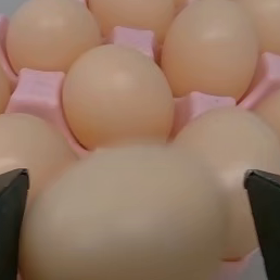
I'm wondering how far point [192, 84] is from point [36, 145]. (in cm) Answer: Roughly 6.8 cm.
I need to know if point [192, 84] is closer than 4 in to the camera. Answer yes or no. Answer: no
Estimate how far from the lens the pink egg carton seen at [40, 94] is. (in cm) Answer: The depth is 14.5 cm.
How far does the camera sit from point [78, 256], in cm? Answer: Maybe 8.0 cm.
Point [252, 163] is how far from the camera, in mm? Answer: Somewhere near 118 mm.
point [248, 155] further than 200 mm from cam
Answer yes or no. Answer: no
